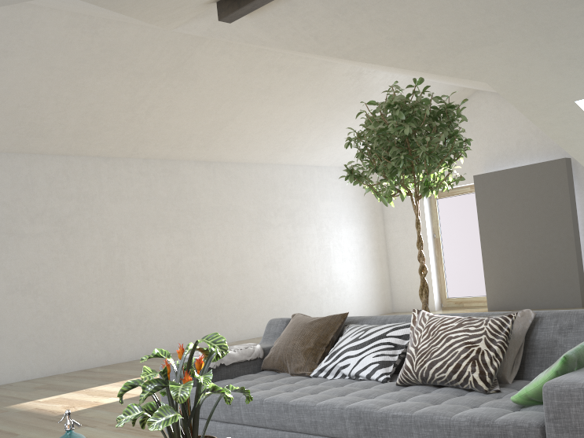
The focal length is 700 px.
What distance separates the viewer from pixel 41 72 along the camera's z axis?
757cm

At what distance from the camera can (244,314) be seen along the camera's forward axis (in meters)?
10.8

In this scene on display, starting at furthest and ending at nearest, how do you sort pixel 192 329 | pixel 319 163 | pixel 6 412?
pixel 319 163 → pixel 192 329 → pixel 6 412

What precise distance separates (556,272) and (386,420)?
8.56 m

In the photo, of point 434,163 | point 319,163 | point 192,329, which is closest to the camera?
point 434,163

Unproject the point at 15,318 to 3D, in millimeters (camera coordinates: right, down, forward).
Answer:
(-3327, 1196, 8481)

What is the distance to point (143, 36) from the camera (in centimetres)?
760

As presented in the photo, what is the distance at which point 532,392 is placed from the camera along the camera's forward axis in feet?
7.90

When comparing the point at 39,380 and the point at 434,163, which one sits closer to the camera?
the point at 434,163

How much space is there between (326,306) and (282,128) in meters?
3.29

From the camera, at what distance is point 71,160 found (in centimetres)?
922

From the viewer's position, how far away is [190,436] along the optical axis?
213 cm

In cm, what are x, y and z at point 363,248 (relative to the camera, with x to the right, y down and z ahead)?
(132, 55, 1283)

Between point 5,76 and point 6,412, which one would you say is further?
point 5,76

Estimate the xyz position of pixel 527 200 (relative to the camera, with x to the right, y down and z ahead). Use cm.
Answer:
(367, -29, 1075)

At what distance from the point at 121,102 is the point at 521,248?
6.38 meters

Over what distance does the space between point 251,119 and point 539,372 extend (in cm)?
753

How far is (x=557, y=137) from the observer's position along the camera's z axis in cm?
827

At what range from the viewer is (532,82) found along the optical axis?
7289mm

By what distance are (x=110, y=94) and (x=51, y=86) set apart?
0.72m

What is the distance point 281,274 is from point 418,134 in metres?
7.70

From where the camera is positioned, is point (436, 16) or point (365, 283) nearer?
point (436, 16)

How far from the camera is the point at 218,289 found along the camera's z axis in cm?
1053
